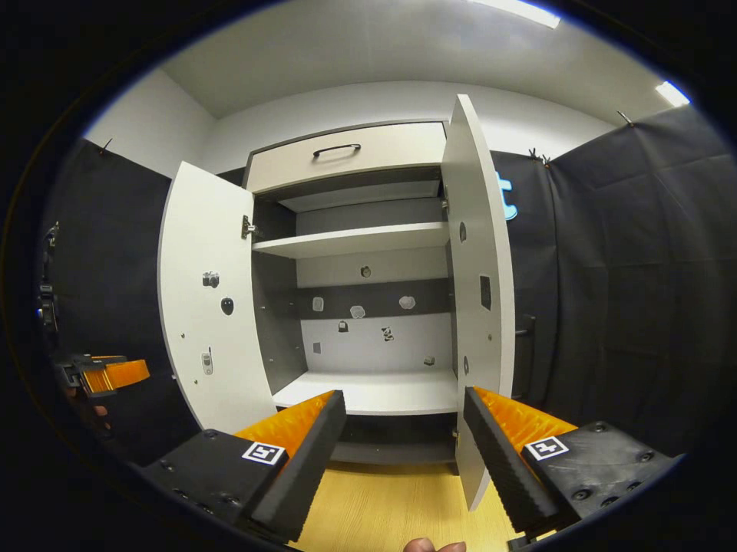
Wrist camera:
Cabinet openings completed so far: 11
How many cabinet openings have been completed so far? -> So far, 11 cabinet openings have been completed.
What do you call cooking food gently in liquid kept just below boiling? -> Simmering
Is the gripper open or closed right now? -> It is open.
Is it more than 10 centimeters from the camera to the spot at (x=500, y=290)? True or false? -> True
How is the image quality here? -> The scene is evenly lit and fairly clear, with strong fisheye distortion and dark edges.
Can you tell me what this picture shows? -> A fisheye view from a gripper with orange and black fingers facing a white and grey cabinet whose two doors are open, showing mostly bare shelves with small stickers or pictures on the back and doors.
